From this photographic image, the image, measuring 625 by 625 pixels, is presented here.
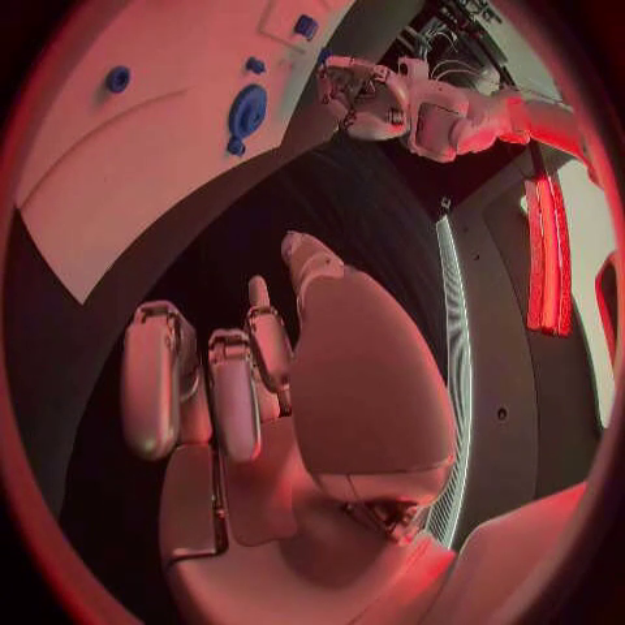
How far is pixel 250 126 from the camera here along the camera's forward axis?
16.6 centimetres

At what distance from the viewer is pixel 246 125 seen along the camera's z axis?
6.35 inches

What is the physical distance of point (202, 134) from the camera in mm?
129

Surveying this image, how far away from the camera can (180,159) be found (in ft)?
0.411

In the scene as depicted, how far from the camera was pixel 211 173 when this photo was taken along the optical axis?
0.189 m

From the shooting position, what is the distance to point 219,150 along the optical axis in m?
0.171

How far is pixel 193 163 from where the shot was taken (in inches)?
5.75
